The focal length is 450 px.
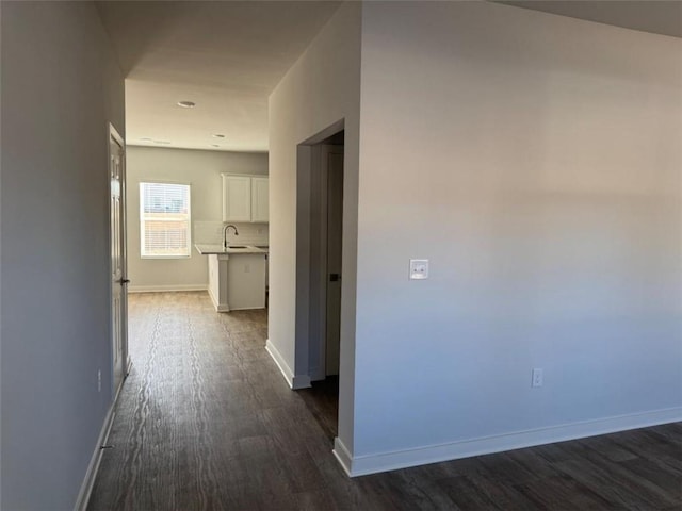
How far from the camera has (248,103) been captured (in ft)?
16.1

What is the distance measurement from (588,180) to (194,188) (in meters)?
7.33

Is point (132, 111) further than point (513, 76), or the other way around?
point (132, 111)

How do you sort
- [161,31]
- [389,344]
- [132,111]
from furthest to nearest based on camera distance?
[132,111]
[161,31]
[389,344]

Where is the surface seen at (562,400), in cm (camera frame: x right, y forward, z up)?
(146, 299, -96)

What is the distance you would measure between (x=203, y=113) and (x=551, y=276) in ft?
14.1

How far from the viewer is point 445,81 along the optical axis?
8.37 ft

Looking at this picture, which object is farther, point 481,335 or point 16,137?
point 481,335

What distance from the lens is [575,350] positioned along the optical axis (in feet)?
9.80

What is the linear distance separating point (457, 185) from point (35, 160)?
2.03 metres

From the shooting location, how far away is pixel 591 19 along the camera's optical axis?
2.77 metres

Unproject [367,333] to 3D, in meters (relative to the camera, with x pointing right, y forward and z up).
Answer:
(0.14, 2.51, -0.43)

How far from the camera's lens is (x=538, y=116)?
2766mm

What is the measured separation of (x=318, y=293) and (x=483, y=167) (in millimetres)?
1830

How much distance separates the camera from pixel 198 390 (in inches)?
147

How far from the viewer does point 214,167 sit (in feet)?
28.9

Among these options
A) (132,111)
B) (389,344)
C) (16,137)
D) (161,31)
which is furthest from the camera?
(132,111)

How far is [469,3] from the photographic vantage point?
2.55 metres

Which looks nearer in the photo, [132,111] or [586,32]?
[586,32]

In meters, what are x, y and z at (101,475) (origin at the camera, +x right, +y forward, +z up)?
(-1.33, 2.52, -1.22)

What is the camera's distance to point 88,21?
254cm

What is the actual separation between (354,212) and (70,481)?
72.8 inches

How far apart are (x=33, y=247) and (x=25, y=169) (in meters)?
0.27
